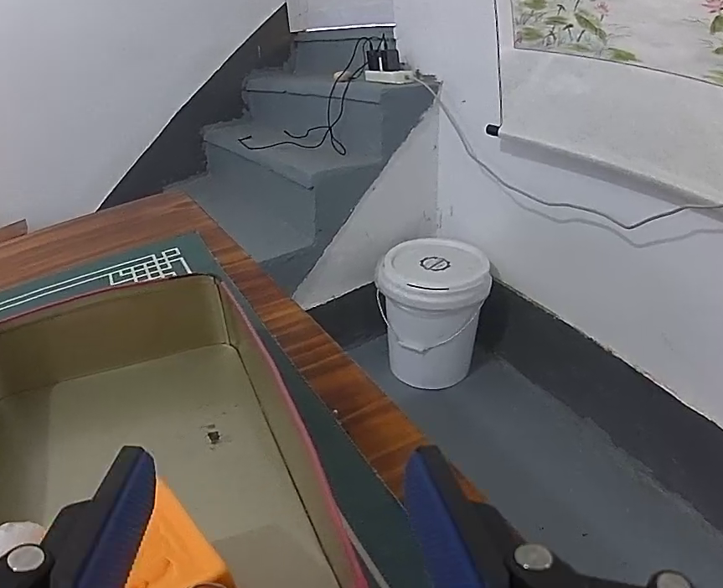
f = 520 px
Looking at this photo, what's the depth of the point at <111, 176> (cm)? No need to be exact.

184

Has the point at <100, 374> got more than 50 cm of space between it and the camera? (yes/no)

no

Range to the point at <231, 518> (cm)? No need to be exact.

22

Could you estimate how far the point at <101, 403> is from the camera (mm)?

284

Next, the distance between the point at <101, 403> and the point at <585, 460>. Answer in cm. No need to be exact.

120

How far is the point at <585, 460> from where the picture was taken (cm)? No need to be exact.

116

